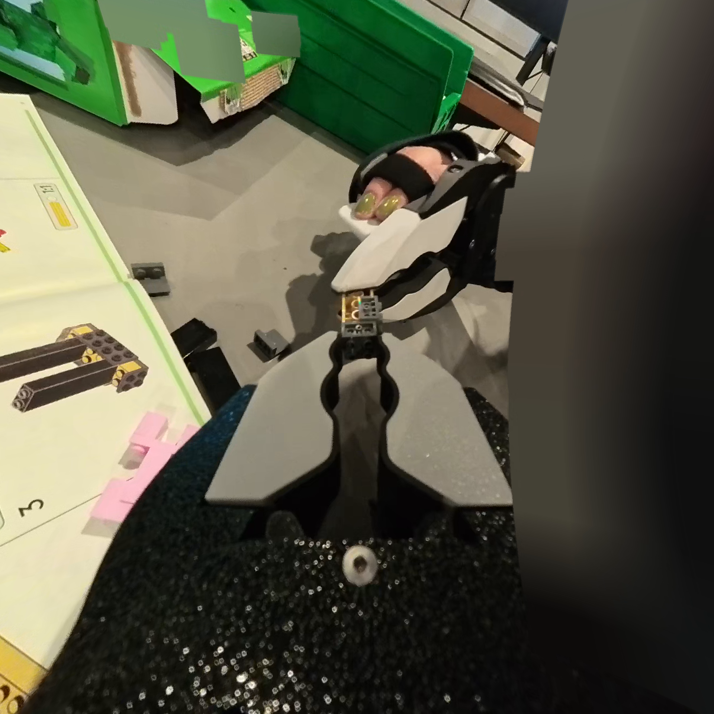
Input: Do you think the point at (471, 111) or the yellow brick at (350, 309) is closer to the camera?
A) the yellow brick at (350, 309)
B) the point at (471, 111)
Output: A
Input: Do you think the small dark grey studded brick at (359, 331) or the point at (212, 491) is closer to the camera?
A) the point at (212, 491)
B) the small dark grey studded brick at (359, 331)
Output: A
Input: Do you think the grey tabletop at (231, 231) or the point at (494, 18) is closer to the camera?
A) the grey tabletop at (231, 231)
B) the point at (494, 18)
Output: A
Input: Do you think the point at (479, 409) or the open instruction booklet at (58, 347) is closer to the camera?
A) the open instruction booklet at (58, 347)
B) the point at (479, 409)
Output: B
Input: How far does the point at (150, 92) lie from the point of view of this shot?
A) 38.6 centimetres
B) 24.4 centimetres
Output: B
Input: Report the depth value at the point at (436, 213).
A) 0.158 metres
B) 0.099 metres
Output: A
